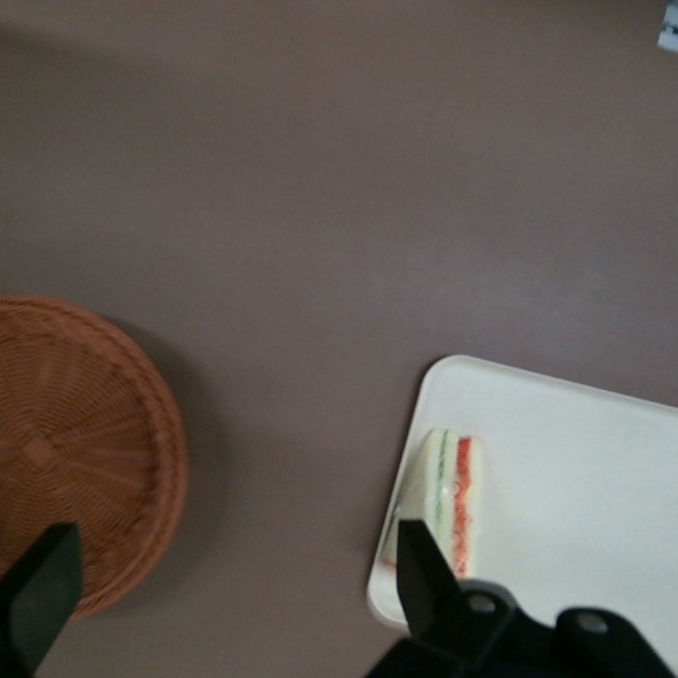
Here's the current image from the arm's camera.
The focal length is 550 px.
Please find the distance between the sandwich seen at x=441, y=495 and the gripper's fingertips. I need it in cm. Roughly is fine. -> 38 cm
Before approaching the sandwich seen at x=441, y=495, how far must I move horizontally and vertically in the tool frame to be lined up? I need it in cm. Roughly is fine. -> right 14 cm, then down 14 cm
